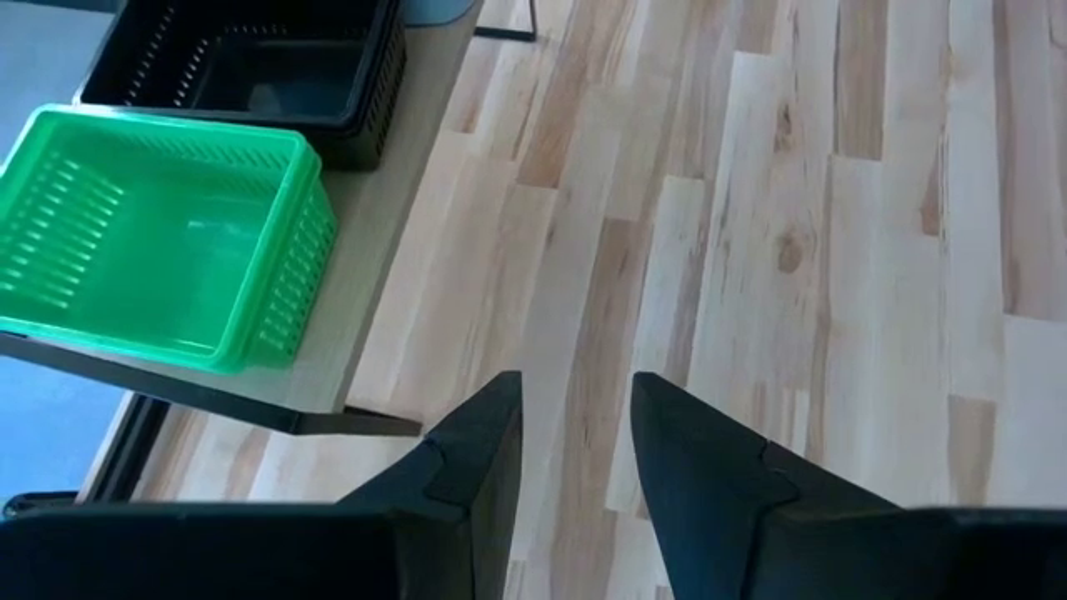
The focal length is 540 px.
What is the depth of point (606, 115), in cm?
50.1
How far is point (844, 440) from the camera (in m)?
0.395
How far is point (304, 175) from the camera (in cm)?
25.8
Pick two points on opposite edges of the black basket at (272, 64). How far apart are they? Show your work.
Actual size ≈ 17.3 cm
Opposite edges: (84, 85), (399, 85)
Apparent size = 399 - 84 = 315 px
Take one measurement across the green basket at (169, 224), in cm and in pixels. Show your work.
Actual size ≈ 11.6 cm
Opposite edges: (150, 359), (177, 119)
Apparent size = √((177 - 150)² + (359 - 119)²) = 242 px
